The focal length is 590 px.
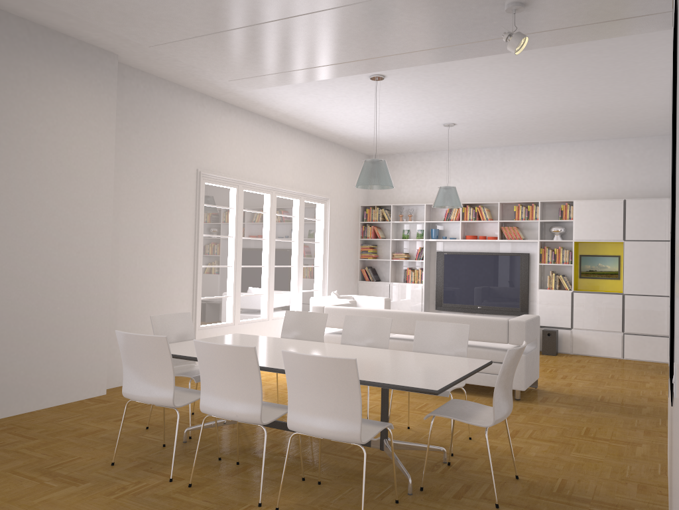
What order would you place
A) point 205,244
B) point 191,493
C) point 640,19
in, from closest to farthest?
point 191,493
point 640,19
point 205,244

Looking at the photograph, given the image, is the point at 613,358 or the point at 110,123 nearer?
the point at 110,123

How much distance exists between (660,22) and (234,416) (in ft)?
13.9

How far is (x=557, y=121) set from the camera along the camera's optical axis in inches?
335

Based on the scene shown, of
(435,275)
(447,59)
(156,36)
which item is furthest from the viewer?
(435,275)

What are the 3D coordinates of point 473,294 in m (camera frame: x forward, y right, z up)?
(10.46, 2.39, -0.92)

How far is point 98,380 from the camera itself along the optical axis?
19.4 ft

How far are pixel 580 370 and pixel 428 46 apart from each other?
514 centimetres

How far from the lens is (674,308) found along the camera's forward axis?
2568 millimetres

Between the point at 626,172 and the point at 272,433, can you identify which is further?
the point at 626,172

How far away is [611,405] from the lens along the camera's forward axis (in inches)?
240

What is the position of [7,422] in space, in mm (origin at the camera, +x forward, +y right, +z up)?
(4964, -2802, -1512)

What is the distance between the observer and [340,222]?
35.1ft

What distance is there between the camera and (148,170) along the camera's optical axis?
22.0ft

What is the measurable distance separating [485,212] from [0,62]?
7.60m

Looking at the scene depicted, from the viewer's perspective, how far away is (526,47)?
5.12m

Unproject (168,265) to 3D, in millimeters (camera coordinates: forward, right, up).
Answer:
(6993, -2039, -277)

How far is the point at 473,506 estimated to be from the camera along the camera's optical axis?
349cm

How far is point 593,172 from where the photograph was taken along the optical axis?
9.73 metres

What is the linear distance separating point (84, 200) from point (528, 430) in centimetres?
467

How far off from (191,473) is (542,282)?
7.70 meters

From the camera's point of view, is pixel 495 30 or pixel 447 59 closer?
pixel 495 30

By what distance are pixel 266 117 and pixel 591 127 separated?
15.9 feet
